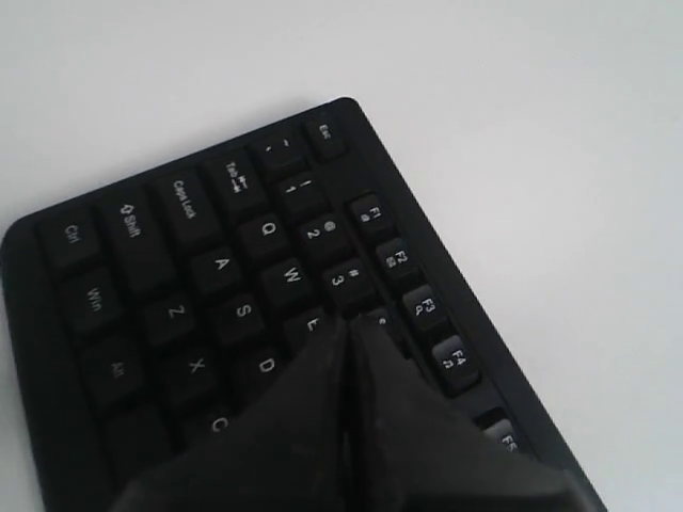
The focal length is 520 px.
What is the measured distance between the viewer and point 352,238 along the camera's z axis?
18.6 centimetres

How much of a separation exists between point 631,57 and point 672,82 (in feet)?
0.076

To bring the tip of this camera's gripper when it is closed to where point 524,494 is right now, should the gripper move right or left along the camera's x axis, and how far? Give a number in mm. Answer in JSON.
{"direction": "right", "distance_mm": 16}

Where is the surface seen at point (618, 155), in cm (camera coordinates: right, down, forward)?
(12.4, -3.6, 23.6)

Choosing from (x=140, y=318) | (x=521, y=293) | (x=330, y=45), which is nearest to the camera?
(x=140, y=318)

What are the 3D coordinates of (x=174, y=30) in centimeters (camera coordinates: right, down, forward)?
(-7.2, -8.9, 23.1)

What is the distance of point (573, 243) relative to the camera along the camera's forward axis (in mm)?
217

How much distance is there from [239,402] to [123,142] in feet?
0.373

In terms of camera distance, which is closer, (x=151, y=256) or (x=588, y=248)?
(x=151, y=256)

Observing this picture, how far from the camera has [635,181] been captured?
232 millimetres

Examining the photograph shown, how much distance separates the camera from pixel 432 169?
8.74 inches

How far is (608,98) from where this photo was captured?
248mm

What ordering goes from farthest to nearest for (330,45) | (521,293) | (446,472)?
(330,45)
(521,293)
(446,472)

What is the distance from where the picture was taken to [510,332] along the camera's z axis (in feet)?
0.653

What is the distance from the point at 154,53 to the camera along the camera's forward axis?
22.6cm

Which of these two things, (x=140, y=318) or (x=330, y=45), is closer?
(x=140, y=318)

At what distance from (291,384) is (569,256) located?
165 millimetres

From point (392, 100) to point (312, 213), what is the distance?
7.5 centimetres

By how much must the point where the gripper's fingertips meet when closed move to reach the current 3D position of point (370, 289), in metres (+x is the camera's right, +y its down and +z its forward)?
(0.009, -0.015, 0.057)

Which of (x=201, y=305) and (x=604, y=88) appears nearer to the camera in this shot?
(x=201, y=305)

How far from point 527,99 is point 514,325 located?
0.107 meters

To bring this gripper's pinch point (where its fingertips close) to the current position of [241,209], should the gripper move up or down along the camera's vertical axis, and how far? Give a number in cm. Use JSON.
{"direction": "up", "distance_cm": 4.3}

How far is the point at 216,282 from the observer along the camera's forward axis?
17.4 centimetres

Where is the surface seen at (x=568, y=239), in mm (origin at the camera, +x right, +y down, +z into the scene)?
(93, 2, 217)

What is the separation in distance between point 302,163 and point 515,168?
0.095m

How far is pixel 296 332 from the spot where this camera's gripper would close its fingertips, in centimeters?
5.2

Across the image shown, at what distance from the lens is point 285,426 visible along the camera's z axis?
0.070 m
